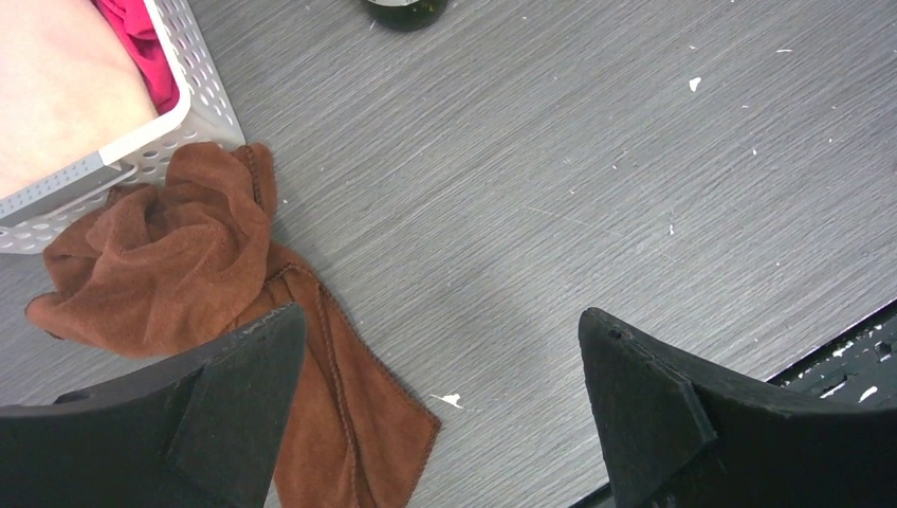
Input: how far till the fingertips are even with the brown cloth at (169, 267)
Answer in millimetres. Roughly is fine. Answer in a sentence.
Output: Only counting the approach direction, the brown cloth is forward of the fingertip plane by 90 millimetres.
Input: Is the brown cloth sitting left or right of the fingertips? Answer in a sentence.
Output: The lateral correction needed for the brown cloth is to the left.
